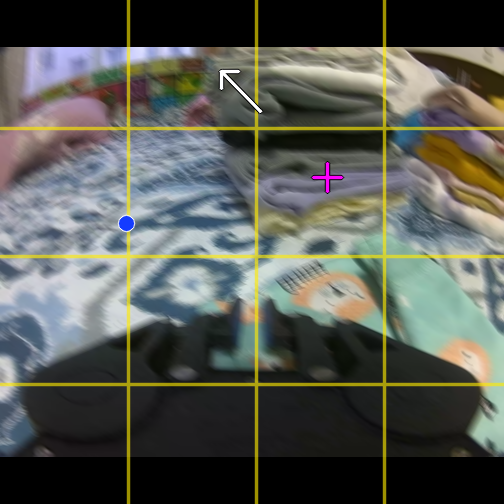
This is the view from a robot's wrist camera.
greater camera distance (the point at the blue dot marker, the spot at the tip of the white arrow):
The point at the blue dot marker.
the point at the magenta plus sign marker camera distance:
23.3 centimeters.
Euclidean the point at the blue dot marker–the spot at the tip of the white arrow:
19.7 centimeters.
